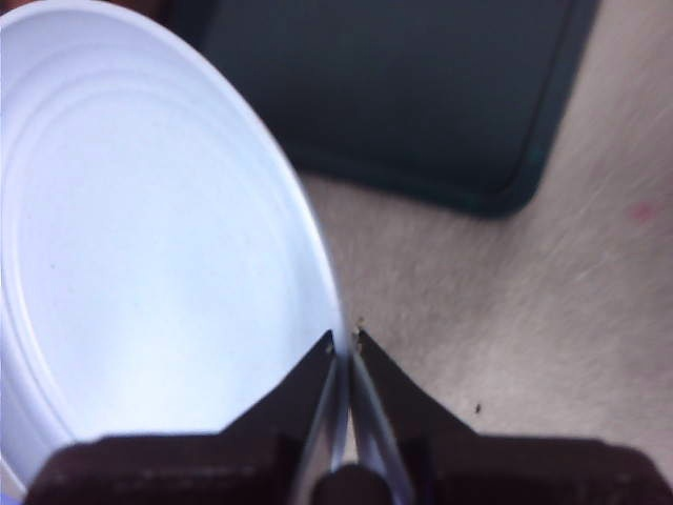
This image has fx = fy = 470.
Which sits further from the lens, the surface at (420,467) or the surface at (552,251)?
The surface at (552,251).
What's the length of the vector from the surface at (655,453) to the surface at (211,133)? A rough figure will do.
257 mm.
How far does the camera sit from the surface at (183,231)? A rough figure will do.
170 mm.
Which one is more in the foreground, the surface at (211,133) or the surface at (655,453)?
The surface at (211,133).
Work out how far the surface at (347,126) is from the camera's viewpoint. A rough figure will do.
295 mm.
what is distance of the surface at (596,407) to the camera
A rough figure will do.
247 mm.
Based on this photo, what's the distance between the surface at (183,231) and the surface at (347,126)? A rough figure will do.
156 mm.
